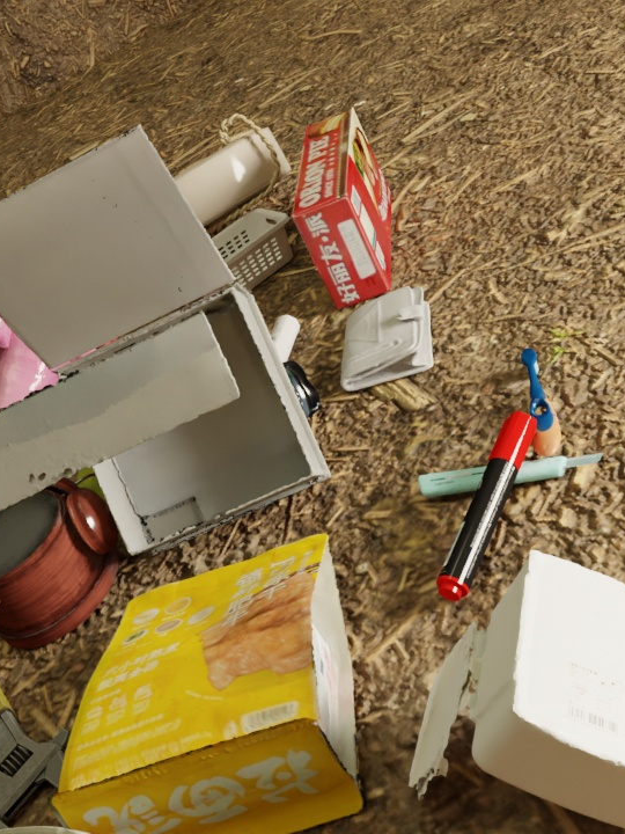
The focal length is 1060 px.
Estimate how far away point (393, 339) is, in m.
0.92
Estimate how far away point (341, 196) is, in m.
1.07
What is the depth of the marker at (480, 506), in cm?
69.9
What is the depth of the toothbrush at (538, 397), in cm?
77.3
